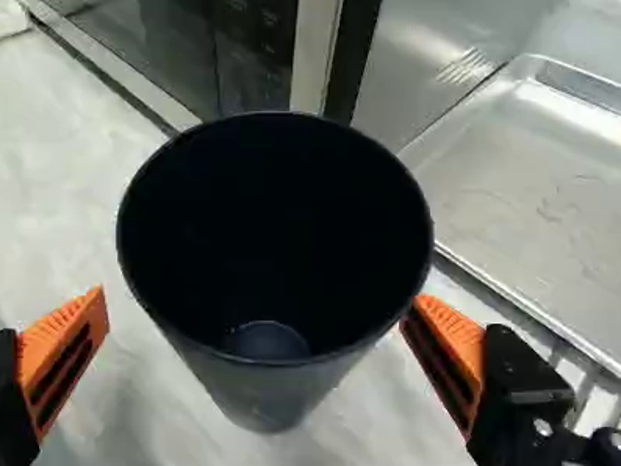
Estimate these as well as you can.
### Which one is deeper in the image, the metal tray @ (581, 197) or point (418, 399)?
the metal tray @ (581, 197)

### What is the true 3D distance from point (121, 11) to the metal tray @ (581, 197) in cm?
42.0 cm

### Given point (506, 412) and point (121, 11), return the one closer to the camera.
point (506, 412)

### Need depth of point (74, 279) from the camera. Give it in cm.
26.9 cm

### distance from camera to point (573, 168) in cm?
38.7 cm

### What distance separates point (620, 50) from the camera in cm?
43.2 cm

